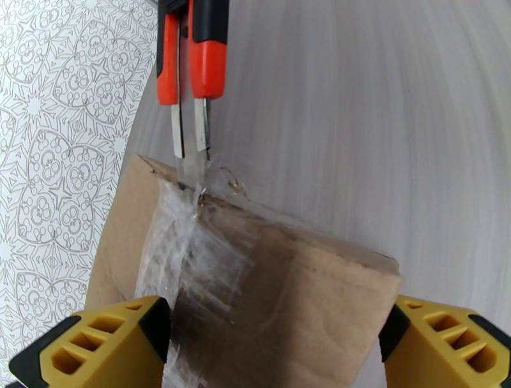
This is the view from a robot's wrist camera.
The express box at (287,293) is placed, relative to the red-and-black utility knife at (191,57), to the right in this shot.
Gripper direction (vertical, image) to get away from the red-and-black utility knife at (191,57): down.
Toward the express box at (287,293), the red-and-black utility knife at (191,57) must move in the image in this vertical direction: down.
